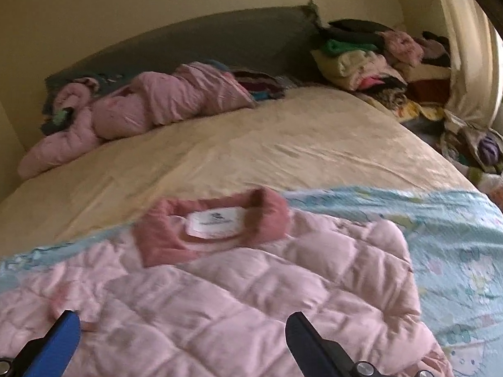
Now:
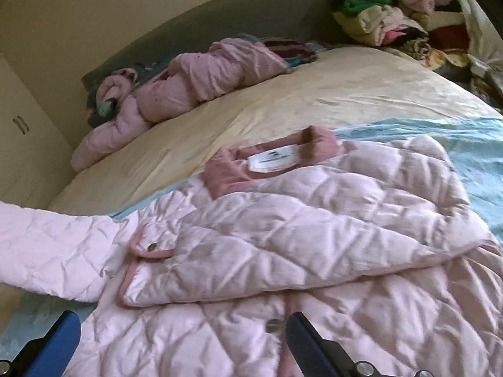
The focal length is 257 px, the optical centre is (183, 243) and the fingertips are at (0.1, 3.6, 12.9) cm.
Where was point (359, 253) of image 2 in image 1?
[283, 372]
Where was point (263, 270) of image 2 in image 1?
[180, 376]
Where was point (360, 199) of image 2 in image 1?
[298, 302]
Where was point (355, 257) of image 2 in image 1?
[278, 376]
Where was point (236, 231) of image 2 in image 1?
[158, 321]
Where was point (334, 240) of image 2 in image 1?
[260, 354]
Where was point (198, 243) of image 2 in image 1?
[118, 325]
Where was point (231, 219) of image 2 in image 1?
[154, 305]
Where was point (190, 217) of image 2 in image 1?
[115, 285]
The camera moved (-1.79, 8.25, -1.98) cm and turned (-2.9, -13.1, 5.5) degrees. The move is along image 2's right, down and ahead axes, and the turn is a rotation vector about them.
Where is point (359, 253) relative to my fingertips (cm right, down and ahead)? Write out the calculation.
Match in image 1: (283, 372)
Lens distortion: too large to triangulate
Depth by eye ≈ 18.7 cm
Right of the camera ≈ 15.5 cm
Down from the camera ≈ 0.9 cm
From the fingertips = (right, down, depth) - fingertips = (15.5, 0.9, 18.7) - (0.1, 3.6, 12.9) = (15.4, -2.7, 5.8) cm
Between the fingers? no
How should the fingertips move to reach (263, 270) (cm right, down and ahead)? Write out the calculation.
Match in image 1: (180, 376)
Lens distortion: too large to triangulate
Depth by eye ≈ 23.1 cm
Right of the camera ≈ 7.5 cm
Down from the camera ≈ 2.5 cm
From the fingertips = (right, down, depth) - fingertips = (7.5, 2.5, 23.1) - (0.1, 3.6, 12.9) = (7.4, -1.1, 10.2) cm
Between the fingers? no
